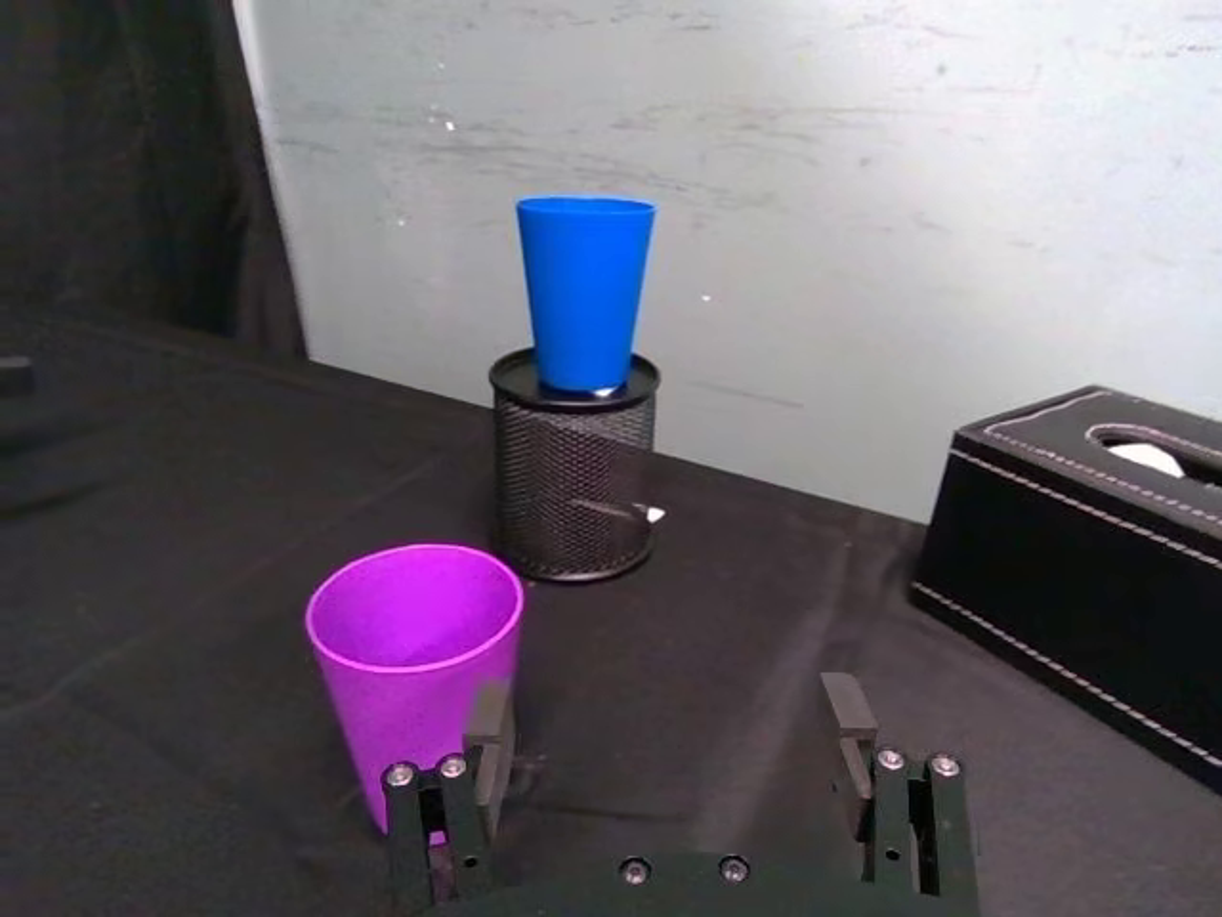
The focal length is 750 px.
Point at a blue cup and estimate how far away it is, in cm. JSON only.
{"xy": [583, 243], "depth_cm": 31.6}
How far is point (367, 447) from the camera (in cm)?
50.8
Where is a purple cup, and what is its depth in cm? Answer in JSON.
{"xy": [413, 625], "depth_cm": 25.9}
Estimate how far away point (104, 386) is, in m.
0.59
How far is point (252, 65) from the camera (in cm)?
93.8
